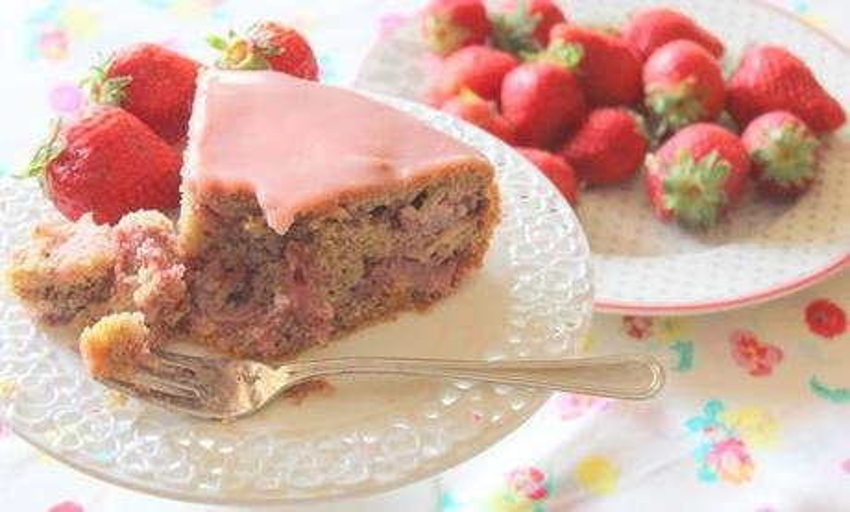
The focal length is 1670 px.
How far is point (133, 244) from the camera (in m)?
0.454
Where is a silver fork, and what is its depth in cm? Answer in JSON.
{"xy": [268, 383], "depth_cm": 44.2}
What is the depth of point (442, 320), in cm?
47.5
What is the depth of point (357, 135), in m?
0.465
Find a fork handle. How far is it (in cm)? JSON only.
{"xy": [514, 372], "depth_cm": 44.7}
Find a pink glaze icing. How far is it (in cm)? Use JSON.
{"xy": [305, 145], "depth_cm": 45.8}
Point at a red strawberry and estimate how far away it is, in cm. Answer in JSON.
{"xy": [106, 167], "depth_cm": 47.5}
